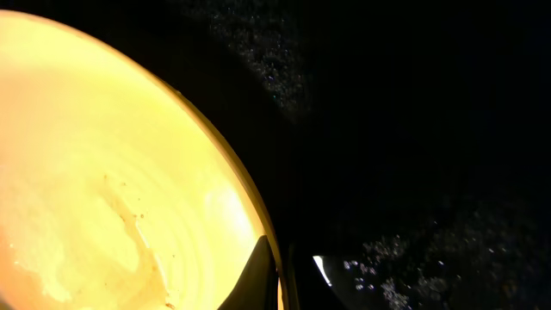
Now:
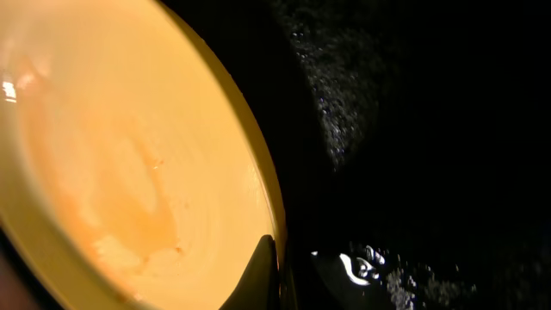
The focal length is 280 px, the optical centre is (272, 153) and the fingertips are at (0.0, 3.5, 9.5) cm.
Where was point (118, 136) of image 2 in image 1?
[89, 197]
